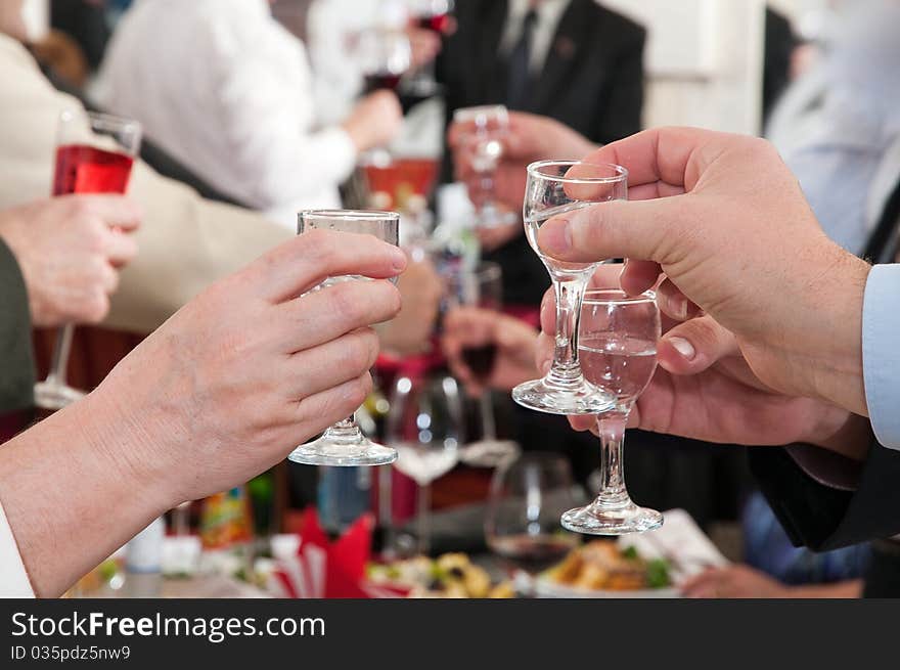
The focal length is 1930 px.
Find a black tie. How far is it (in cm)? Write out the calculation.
Location: (521, 64)
Endpoints: (513, 108), (530, 9)
Span in pixels = sqrt((530 - 513)^2 + (108 - 9)^2) = 100 px
Real span: about 16.0 cm
Distance = focal length * real span / span in pixels = 1930 * 16.0 / 100 = 308.8 cm
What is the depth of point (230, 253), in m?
1.55
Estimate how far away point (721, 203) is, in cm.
96.0
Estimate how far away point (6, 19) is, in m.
1.54
